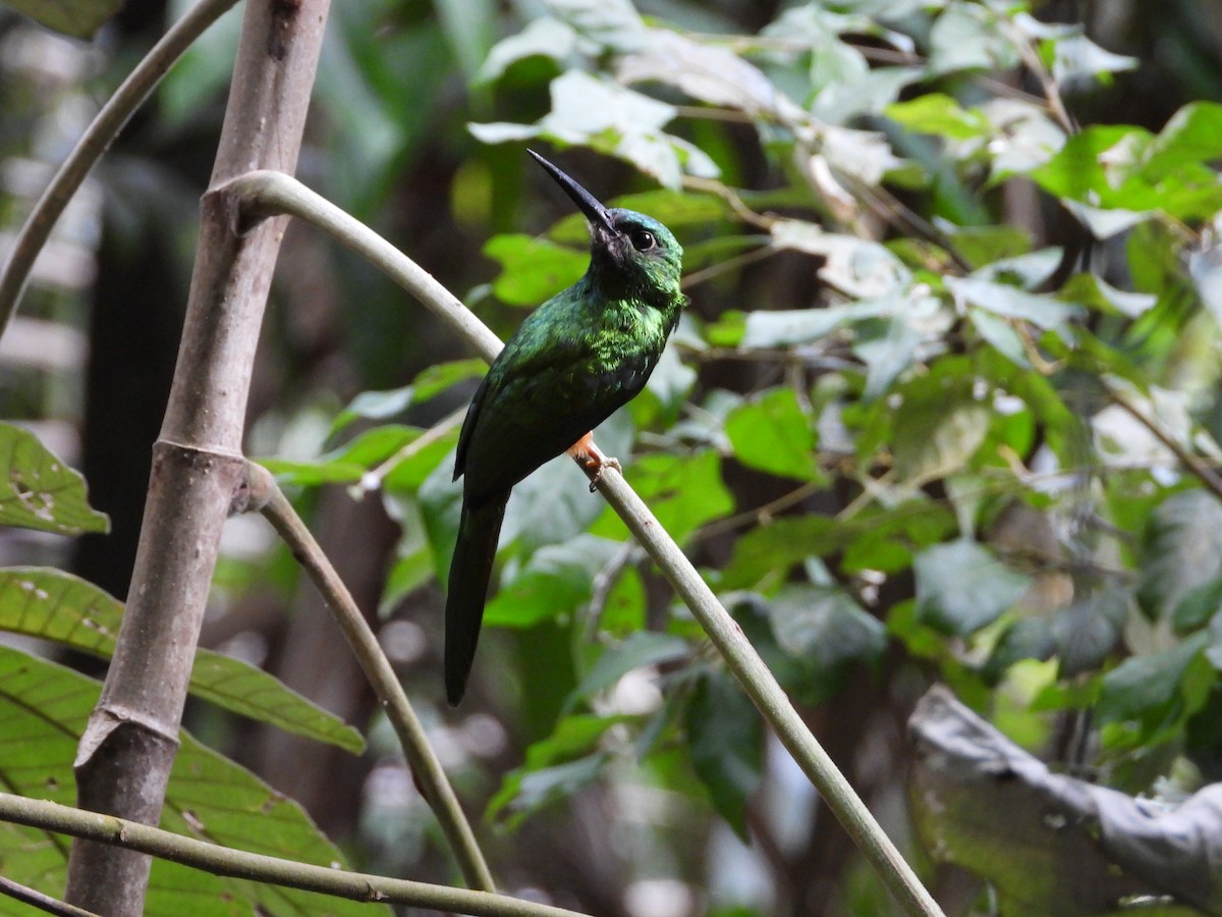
Q: Distance, the stem at (377, 675) to the jacamar at (558, 395), in cm? Just the number.
A: 12
Q: Tell me the distance from the camera to the jacamar. Answer in cm. Just the number.
A: 72
